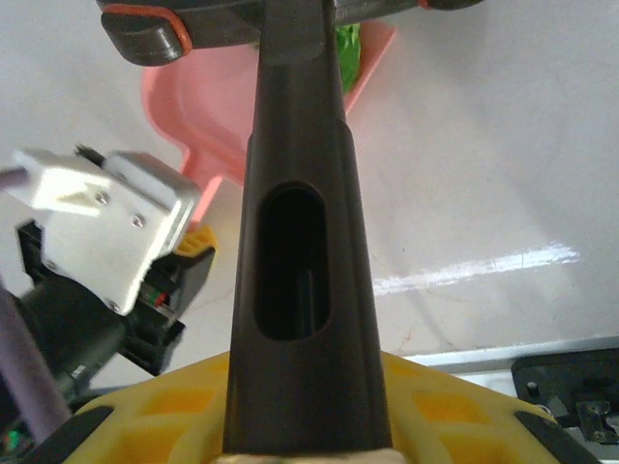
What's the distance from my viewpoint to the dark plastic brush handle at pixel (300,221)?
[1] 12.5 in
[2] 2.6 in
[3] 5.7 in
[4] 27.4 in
2
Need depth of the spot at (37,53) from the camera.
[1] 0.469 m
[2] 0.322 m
2
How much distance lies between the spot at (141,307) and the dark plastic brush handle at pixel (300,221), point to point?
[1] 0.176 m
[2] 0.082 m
1
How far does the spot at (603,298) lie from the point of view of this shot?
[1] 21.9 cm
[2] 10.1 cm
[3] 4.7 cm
1
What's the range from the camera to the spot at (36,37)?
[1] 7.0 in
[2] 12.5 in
2
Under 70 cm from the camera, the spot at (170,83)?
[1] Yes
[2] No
1
